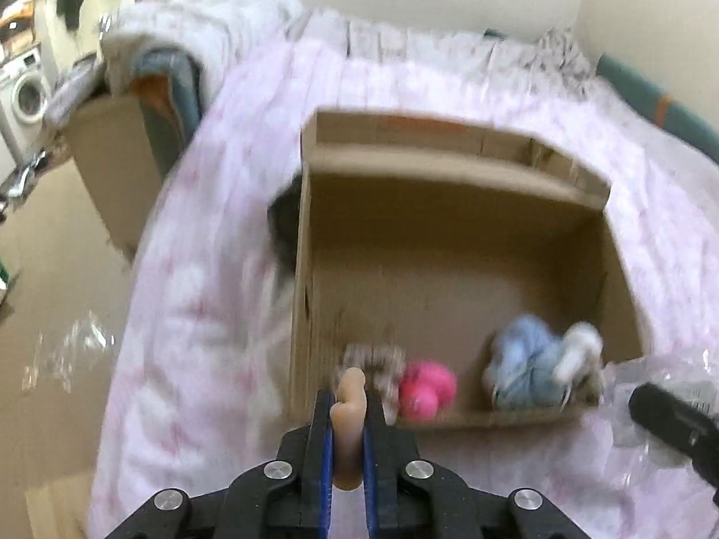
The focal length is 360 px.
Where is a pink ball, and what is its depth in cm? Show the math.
Pixel: (425, 386)
Opposite edges: (427, 361), (427, 420)
Size in pixels = 420 - 361 = 59 px
True size: about 4.5 cm
Depth = focal length * true size / size in pixels = 360 * 4.5 / 59 = 27.5 cm
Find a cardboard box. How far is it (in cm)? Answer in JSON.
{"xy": [435, 230], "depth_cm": 32.1}
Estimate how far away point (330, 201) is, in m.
0.28
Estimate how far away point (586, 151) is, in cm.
59.8
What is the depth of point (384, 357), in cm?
29.6
